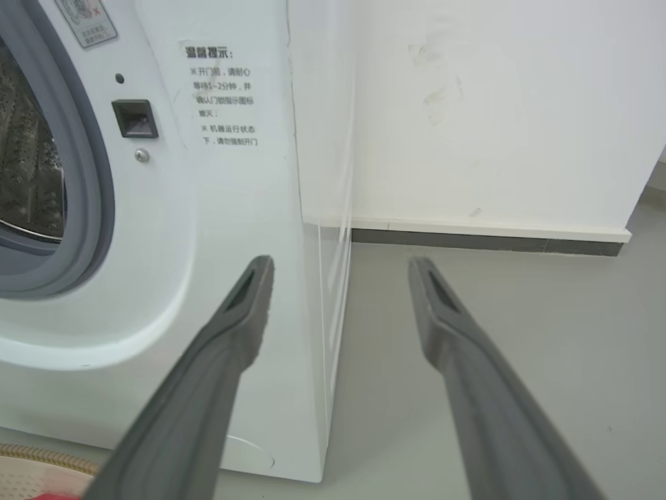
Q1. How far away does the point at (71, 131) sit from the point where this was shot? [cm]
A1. 21.1 cm

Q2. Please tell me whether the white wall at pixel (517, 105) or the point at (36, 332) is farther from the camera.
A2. the white wall at pixel (517, 105)

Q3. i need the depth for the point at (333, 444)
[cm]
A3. 51.7 cm

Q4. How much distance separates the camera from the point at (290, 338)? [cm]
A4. 27.7 cm

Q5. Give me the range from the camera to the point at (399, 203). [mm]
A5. 858 mm

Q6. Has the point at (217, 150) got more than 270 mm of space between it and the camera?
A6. no

